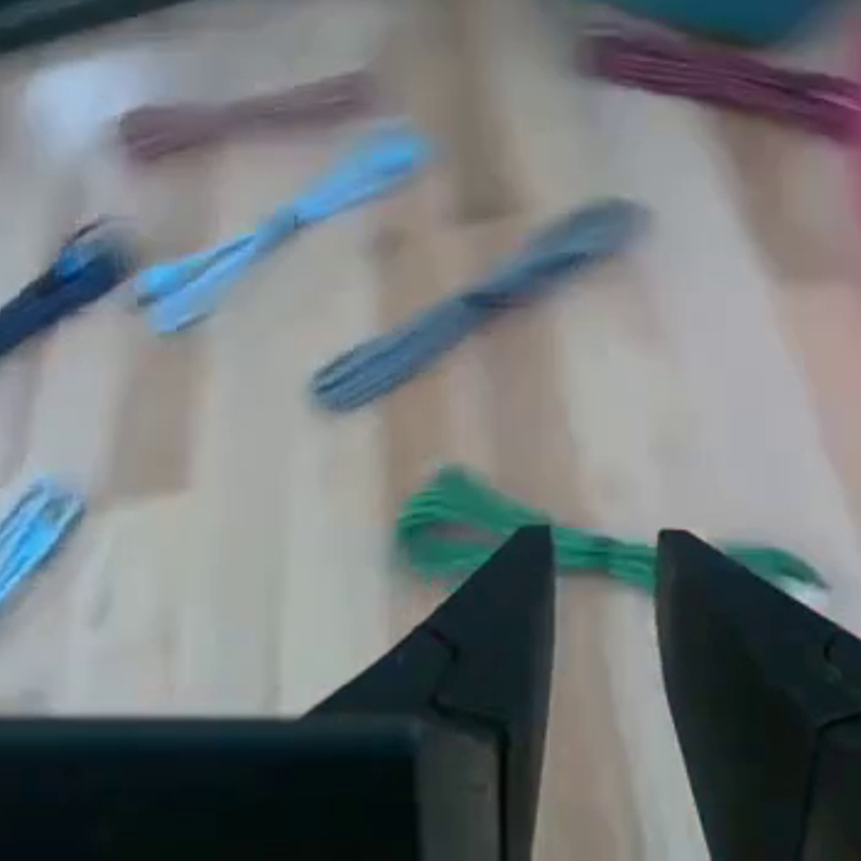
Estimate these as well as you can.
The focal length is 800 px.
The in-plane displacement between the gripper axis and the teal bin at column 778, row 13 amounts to 11.0 cm right and 10.7 cm up.
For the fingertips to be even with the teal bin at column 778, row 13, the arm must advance 34.1 cm.
